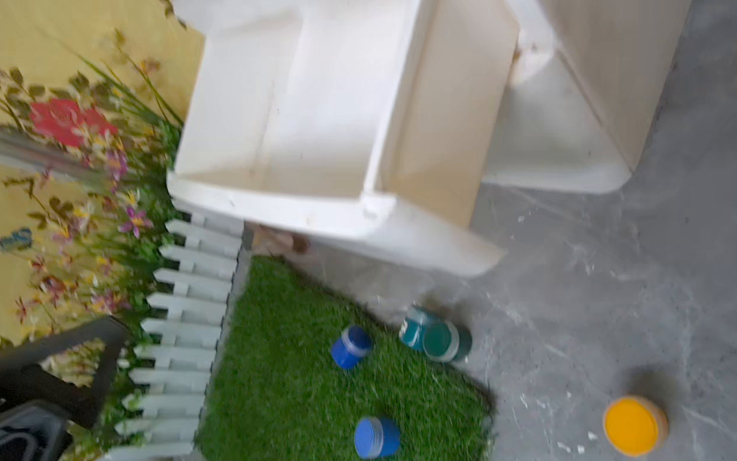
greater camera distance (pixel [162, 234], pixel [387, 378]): pixel [162, 234]
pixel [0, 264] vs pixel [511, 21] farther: pixel [0, 264]
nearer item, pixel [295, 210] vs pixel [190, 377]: pixel [295, 210]
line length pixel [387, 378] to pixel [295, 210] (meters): 0.266
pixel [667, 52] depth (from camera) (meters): 0.294
